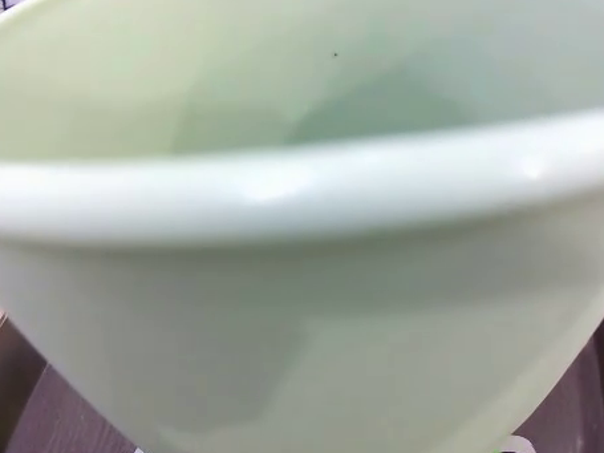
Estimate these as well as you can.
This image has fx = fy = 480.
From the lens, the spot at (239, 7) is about 12 cm away.
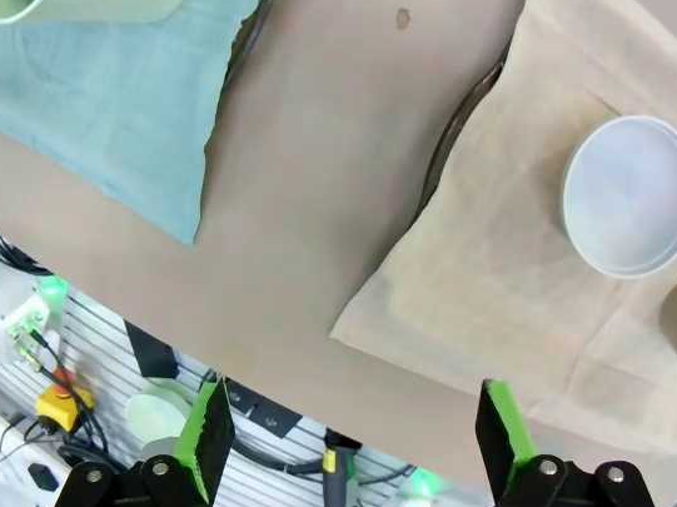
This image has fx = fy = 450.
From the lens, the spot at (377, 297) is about 37 cm away.
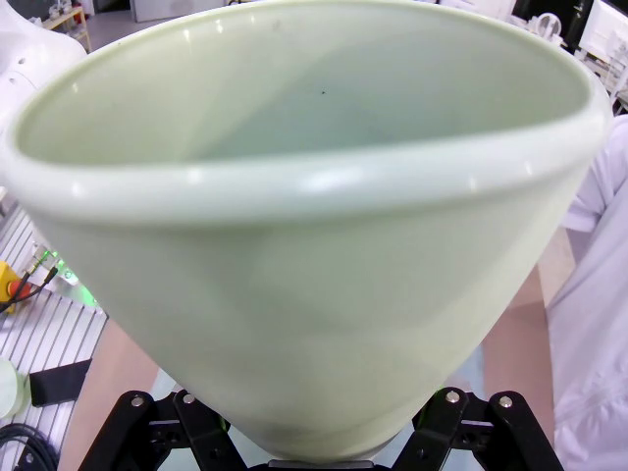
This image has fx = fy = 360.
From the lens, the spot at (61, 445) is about 39 cm away.
